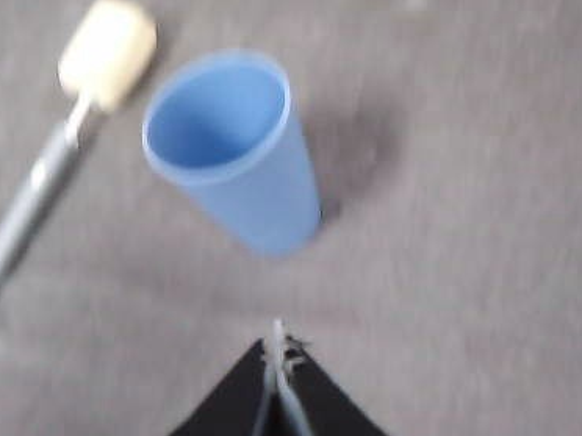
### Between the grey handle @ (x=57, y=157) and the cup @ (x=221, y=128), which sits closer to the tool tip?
cup

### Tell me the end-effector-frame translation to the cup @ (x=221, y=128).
left: 1.3 inches, down: 1.1 inches, forward: 11.7 inches

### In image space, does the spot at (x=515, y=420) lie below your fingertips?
yes

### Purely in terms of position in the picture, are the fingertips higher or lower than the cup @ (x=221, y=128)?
lower

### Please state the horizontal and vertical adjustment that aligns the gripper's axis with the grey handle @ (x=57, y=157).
left: 6.4 inches, down: 2.9 inches

